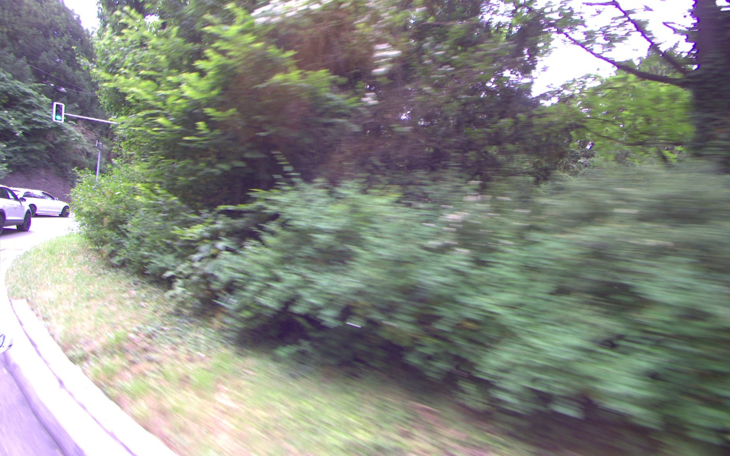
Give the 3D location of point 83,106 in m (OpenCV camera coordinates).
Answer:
(-25.55, -11.44, 33.81)

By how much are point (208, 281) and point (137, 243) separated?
6.90ft

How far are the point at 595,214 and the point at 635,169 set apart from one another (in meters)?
0.58

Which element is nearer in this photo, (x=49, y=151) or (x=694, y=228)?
(x=694, y=228)

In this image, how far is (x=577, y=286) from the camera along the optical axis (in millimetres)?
2798

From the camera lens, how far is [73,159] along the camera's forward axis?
33207 mm

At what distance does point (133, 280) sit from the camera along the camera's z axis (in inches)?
226

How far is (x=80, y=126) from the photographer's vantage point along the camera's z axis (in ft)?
109

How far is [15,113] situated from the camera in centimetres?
2838

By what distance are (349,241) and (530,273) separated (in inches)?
65.8

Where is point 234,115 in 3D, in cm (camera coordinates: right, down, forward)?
(-155, -138, 437)

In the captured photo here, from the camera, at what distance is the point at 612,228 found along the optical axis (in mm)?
2368

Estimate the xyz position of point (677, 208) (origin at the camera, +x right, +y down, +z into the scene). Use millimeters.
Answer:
(2088, -197, 2522)

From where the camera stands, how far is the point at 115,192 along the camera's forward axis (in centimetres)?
735

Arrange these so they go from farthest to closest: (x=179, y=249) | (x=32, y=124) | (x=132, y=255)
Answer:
(x=32, y=124), (x=132, y=255), (x=179, y=249)

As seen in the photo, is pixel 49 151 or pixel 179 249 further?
pixel 49 151

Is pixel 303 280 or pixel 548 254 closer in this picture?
pixel 548 254

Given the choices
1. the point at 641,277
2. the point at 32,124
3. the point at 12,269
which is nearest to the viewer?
the point at 641,277

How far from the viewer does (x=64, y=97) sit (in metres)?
33.0

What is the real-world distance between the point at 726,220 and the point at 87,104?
43.6 metres

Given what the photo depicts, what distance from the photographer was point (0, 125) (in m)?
27.1

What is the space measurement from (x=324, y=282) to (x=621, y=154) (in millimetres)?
2784

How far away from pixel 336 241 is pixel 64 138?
36862mm
